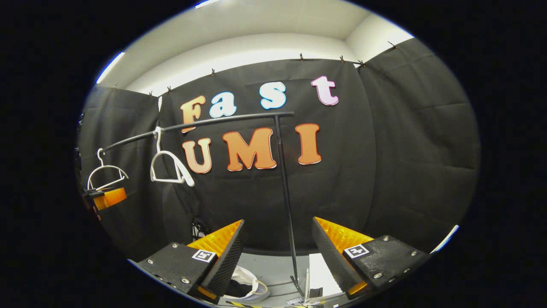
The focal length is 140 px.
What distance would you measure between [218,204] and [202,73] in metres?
1.454

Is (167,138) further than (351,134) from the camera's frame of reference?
Yes

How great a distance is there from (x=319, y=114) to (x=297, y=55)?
2.407ft

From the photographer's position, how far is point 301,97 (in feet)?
3.006

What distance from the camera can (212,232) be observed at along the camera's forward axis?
3.743ft

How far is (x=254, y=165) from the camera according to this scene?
1003 millimetres

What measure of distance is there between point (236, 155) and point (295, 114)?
54.8cm

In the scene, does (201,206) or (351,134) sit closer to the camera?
(351,134)

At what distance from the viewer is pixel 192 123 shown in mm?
359

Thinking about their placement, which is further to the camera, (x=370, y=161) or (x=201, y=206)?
(x=201, y=206)

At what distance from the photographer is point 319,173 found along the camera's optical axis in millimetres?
977

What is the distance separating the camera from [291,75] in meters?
0.917

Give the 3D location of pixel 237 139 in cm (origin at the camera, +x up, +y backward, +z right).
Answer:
(14.6, -97.4, -26.7)

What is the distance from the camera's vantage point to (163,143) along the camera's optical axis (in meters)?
1.043

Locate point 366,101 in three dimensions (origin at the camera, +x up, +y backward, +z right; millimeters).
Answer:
(551, -883, 805)

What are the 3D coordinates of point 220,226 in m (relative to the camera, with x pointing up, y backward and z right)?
(-0.779, -1.109, -0.522)

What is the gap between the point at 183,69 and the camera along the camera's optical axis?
0.987 metres

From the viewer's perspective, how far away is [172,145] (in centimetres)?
105.3

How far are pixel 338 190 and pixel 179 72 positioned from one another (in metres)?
2.184

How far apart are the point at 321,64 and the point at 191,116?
1263 millimetres

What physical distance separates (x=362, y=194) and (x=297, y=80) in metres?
1.205
